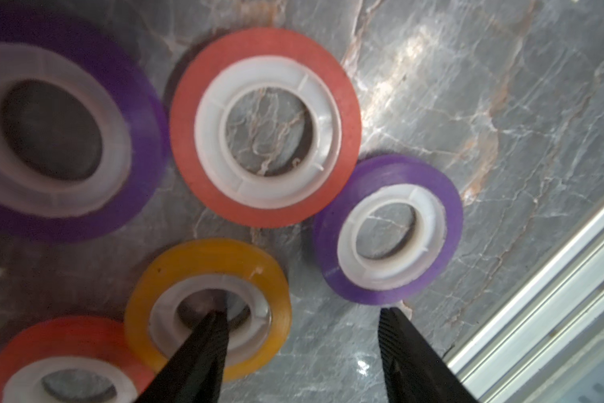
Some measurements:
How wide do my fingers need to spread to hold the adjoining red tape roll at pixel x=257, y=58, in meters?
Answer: 0.051 m
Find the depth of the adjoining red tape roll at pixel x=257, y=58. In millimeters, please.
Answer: 66 mm
